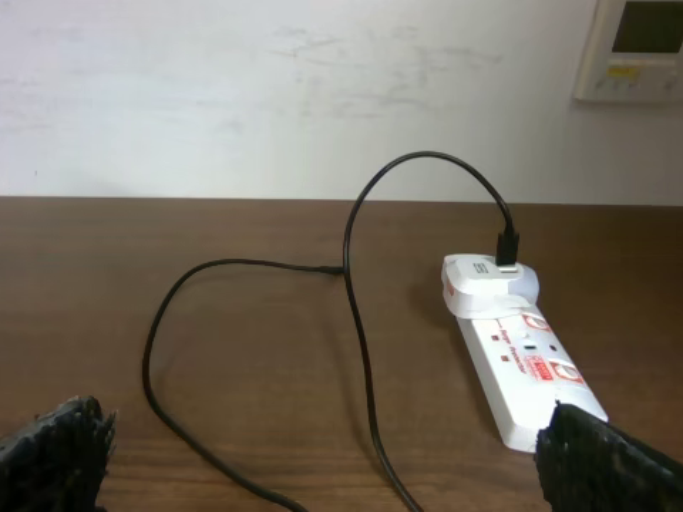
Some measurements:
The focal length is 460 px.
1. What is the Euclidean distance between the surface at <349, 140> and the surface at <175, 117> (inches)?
8.6
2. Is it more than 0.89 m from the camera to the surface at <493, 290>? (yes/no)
No.
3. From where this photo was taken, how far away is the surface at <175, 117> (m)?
0.569
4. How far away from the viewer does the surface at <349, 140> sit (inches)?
23.3
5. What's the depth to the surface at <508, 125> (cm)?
59.3
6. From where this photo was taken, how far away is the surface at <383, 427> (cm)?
30.6
